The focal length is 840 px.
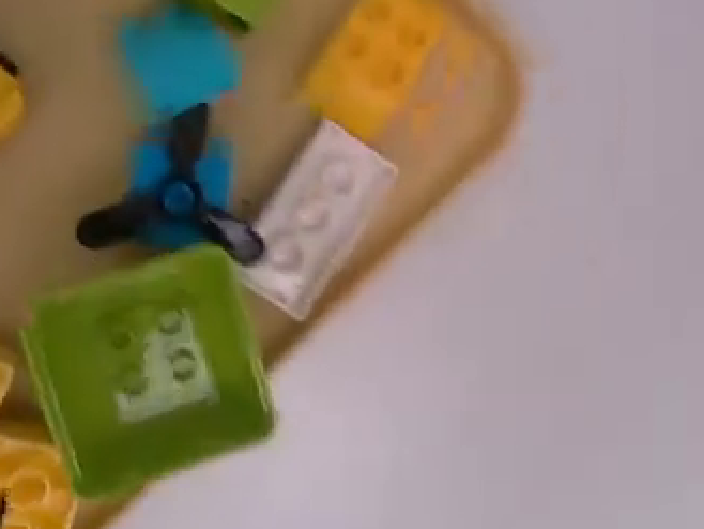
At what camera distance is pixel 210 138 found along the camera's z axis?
298 millimetres

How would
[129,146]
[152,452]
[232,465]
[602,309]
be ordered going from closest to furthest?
[152,452] < [129,146] < [232,465] < [602,309]

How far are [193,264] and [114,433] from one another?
0.062 m

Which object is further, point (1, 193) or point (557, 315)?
point (557, 315)

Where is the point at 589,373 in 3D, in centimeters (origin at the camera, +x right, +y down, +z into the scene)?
(9.8, 4.4, 34.8)

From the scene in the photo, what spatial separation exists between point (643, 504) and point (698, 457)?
1.26 inches

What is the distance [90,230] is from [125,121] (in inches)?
1.74

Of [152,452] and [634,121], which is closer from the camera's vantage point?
[152,452]

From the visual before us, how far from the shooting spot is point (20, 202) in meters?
0.289

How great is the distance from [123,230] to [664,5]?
0.774 ft

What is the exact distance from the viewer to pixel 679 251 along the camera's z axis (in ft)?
1.154

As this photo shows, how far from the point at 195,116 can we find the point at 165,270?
0.171ft

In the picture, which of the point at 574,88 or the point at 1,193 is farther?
the point at 574,88

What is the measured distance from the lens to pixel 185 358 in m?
0.287

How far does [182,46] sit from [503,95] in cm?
12.6

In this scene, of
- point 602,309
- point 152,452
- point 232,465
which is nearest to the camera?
point 152,452

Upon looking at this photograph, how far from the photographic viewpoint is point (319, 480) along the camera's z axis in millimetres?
326

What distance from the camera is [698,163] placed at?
0.349 m

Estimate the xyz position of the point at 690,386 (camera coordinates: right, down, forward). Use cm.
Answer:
(14.4, 5.1, 36.0)

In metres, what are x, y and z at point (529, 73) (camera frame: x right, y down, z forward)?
(0.071, -0.076, 0.328)

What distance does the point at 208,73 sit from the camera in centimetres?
27.1

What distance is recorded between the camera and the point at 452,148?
0.321 m

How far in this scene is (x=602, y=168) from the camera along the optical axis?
1.113 ft
